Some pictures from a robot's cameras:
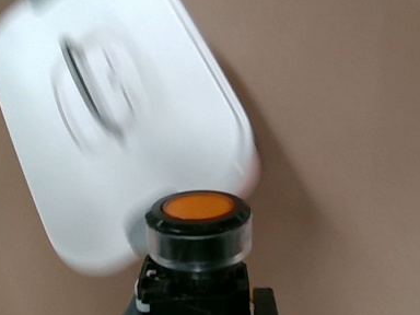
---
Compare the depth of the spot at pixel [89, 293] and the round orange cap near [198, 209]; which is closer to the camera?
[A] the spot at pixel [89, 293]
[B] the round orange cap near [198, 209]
B
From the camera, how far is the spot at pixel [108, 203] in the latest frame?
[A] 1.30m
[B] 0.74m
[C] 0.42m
C
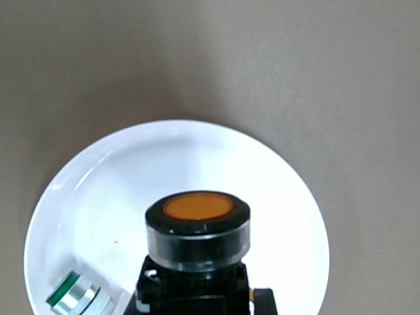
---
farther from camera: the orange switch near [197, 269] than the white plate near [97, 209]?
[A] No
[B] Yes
A
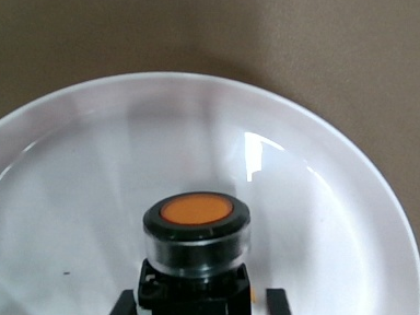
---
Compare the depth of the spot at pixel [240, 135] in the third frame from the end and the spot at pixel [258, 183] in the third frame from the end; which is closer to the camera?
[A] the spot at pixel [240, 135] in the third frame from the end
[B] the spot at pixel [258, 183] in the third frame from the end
A
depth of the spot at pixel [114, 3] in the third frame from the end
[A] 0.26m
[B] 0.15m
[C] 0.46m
C
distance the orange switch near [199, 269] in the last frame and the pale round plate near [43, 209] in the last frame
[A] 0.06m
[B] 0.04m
A
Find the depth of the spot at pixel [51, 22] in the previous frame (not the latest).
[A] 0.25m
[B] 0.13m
A
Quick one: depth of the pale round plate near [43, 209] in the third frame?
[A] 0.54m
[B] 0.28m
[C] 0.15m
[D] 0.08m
C
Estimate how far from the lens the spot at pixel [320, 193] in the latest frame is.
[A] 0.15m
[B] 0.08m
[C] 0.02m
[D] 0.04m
A
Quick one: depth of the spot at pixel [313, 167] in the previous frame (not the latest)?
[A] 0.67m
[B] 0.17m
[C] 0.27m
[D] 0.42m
C
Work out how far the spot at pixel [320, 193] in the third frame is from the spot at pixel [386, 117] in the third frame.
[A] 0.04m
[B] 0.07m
A
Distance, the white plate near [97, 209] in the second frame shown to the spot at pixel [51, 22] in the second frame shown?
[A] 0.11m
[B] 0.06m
A
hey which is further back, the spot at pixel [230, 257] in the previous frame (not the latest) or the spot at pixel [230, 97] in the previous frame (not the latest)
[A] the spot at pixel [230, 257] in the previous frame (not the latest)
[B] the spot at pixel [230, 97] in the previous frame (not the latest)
B
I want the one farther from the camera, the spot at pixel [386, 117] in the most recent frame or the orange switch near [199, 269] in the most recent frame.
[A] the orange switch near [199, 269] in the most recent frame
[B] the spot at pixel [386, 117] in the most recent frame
B
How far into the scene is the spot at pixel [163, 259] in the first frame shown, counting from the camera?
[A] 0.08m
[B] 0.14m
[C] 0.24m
B
